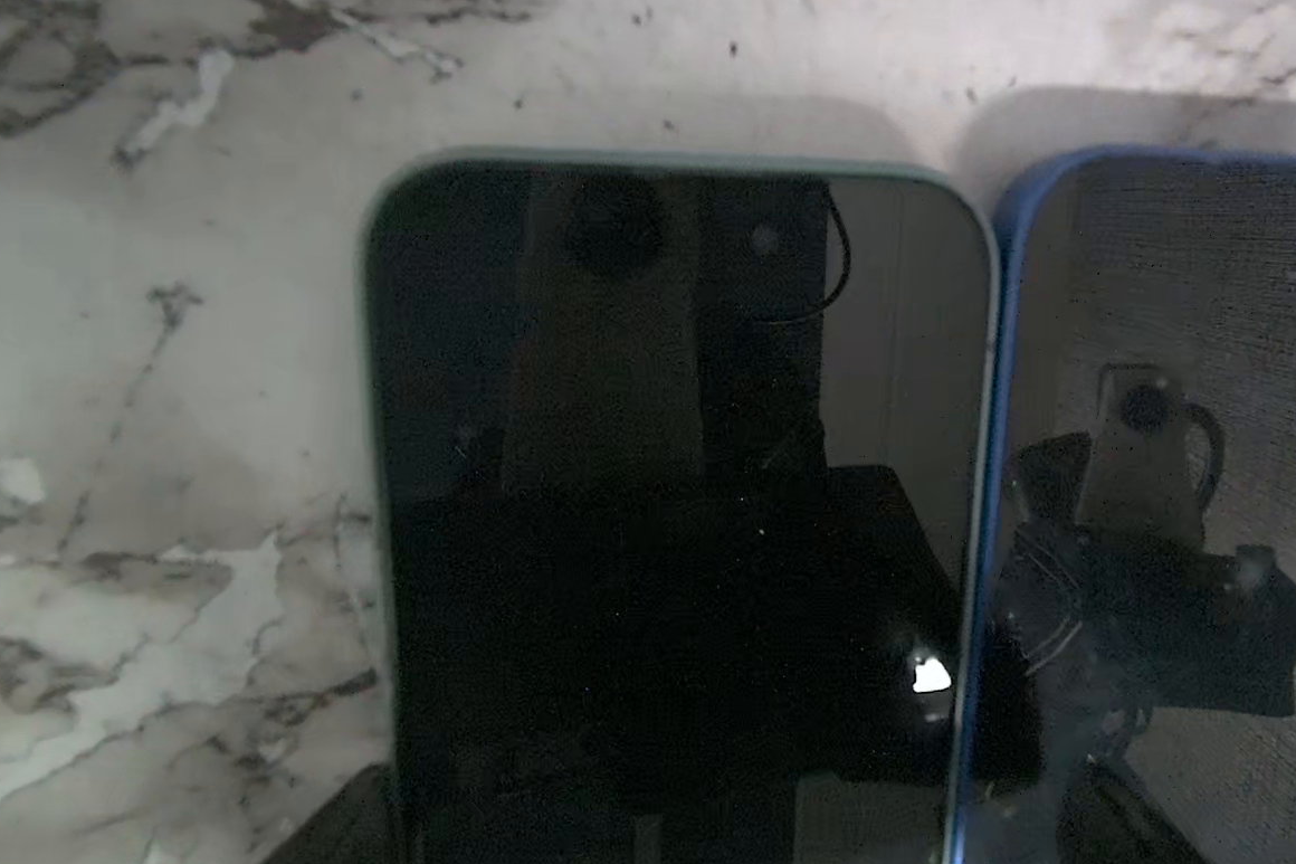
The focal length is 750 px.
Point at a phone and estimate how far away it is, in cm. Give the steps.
Location: (679, 362)
Edges: (389, 596), (968, 596)
Span in pixels = 968 − 389 = 579 px
True span ≈ 7.0 cm
Distance = focal length × true span ÷ span in pixels = 750 × 7.0 ÷ 579 = 9.1 cm
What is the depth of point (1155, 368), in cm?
9.5
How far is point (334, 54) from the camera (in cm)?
8.2
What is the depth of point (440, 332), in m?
0.08
